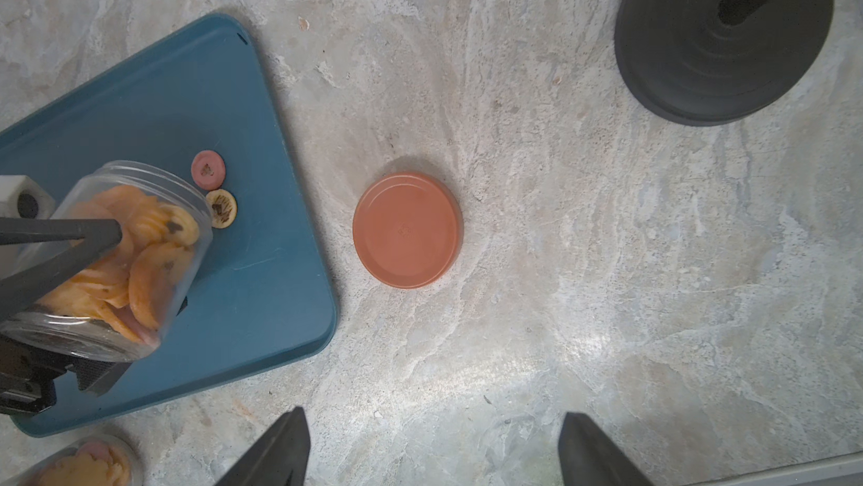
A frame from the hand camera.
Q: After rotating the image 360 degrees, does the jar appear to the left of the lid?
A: yes
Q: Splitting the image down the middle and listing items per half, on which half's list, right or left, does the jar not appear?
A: right
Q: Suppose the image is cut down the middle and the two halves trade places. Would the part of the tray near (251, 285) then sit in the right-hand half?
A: yes
